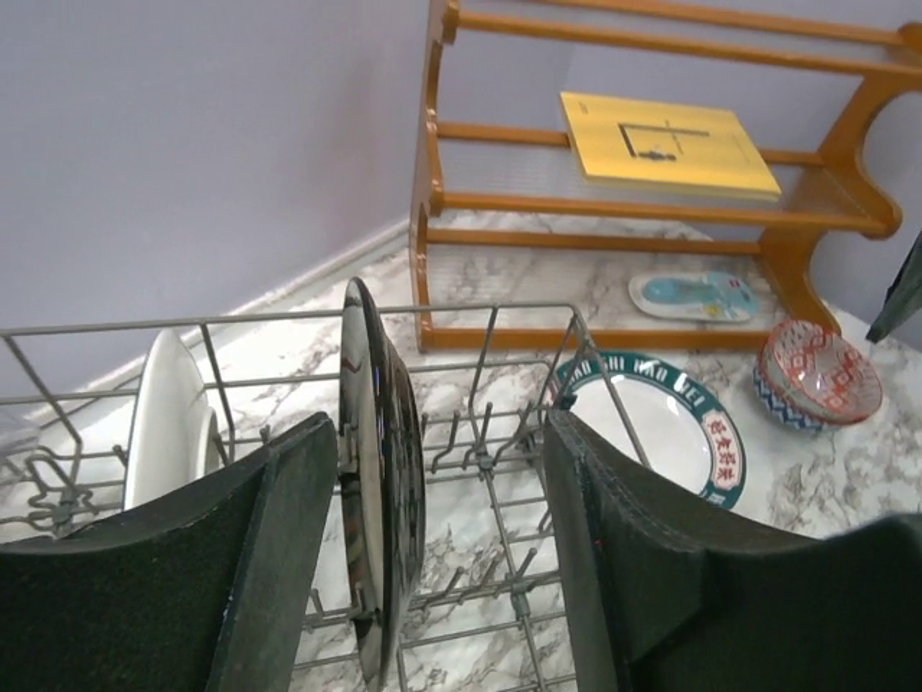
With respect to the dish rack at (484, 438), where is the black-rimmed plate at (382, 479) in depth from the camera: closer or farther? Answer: closer
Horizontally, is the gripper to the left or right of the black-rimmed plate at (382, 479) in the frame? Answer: right
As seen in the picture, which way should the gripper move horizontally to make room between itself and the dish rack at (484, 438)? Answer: left
